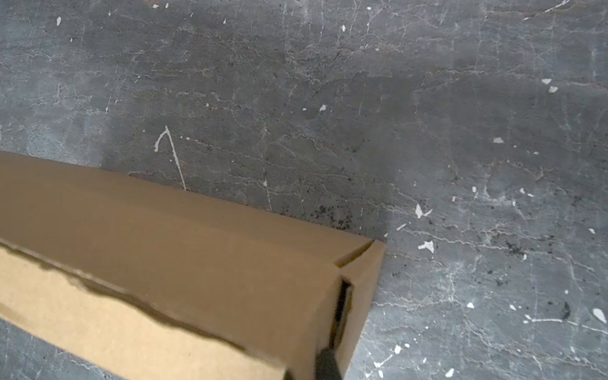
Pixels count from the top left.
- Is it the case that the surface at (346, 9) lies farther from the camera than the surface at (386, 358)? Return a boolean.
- True
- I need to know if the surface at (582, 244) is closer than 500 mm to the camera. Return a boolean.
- True
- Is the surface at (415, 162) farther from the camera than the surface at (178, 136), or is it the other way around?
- The surface at (178, 136) is the farther one.
